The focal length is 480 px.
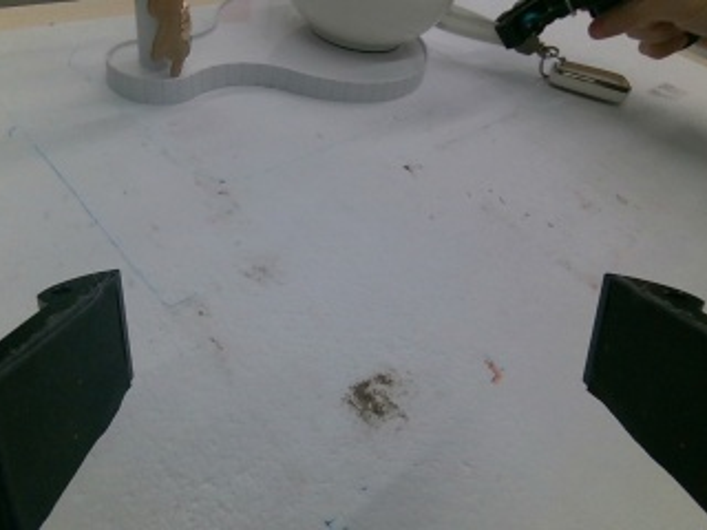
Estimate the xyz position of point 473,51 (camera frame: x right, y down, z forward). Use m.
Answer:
(0.110, -0.198, 0.455)

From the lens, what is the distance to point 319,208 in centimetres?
25.1

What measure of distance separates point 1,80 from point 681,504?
1.274 ft

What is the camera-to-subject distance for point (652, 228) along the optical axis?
0.31 m

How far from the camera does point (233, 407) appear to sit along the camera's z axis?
0.548ft

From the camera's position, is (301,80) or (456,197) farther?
(301,80)

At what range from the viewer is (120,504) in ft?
0.45

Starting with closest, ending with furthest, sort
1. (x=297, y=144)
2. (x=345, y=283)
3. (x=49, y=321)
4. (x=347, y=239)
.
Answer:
(x=49, y=321)
(x=345, y=283)
(x=347, y=239)
(x=297, y=144)

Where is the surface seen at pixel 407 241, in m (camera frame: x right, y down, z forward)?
(0.027, -0.012, 0.249)

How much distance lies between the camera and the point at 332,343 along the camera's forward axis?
0.643 ft

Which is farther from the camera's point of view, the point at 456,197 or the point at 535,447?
the point at 456,197

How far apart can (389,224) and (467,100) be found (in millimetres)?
177

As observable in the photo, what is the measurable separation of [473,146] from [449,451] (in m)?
0.22

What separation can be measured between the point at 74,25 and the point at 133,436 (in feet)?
1.02

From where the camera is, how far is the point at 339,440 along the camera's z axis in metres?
0.17

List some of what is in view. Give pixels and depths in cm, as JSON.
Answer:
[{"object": "silver metal tag", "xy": [586, 78], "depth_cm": 42.5}, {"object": "small brown stain", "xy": [376, 396], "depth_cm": 18.4}]

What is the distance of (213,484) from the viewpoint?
0.486 feet

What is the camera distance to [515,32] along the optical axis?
16.01 inches
